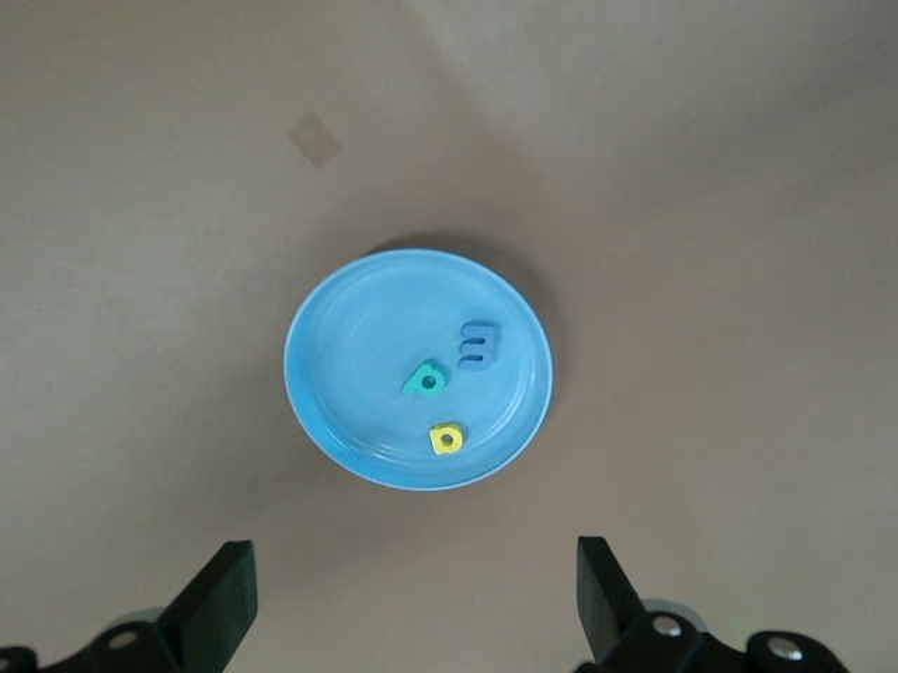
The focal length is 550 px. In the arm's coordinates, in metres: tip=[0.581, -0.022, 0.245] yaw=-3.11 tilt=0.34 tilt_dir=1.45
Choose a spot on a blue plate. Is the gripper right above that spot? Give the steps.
Blue plate: pixel (413, 342)
Where the gripper would land: (455, 288)
Gap right in the picture: about -0.032 m
Gap up in the picture: about -0.043 m
Picture right, in the arm's axes = (cos(yaw), sin(yaw)) = (cos(-3.11), sin(-3.11)) = (-1.000, -0.032)
Picture up, in the arm's axes = (-sin(yaw), cos(yaw)) = (0.032, -1.000)
Move = gap right * picture right + gap up * picture up = -0.032 * (-1.000, -0.032) + (-0.043) * (0.032, -1.000) = (0.031, 0.044) m
New position = tip + move = (0.581, -0.022) + (0.031, 0.044) = (0.612, 0.022) m
Length of the move = sqrt(0.031^2 + 0.044^2) = 0.054 m
Lined up (within 0.02 m)? 0.054 >= 0.02, so no
